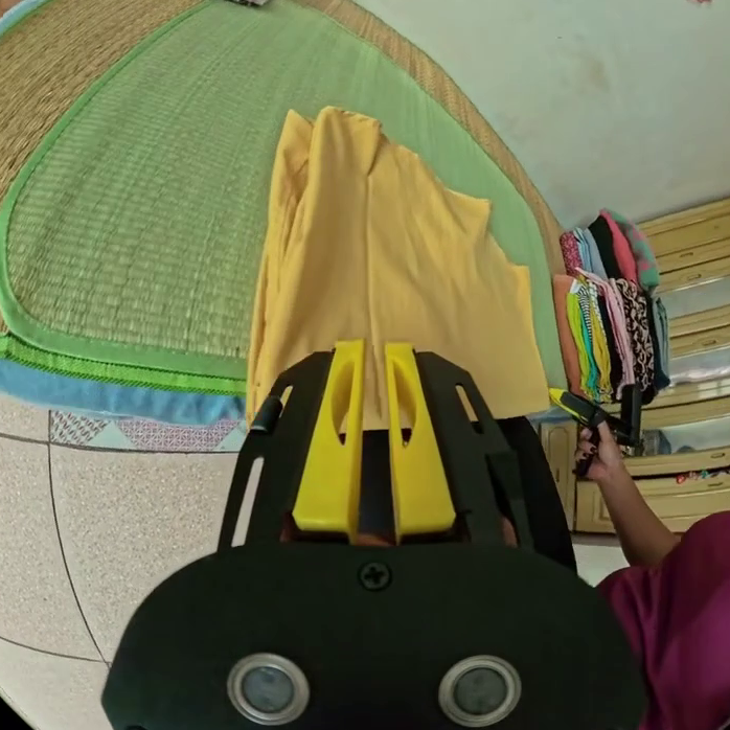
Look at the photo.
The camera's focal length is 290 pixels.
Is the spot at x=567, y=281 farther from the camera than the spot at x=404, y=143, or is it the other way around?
The spot at x=567, y=281
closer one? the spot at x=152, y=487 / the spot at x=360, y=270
The spot at x=360, y=270
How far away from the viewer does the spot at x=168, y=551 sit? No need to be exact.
0.76 m
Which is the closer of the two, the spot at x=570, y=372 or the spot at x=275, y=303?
The spot at x=275, y=303
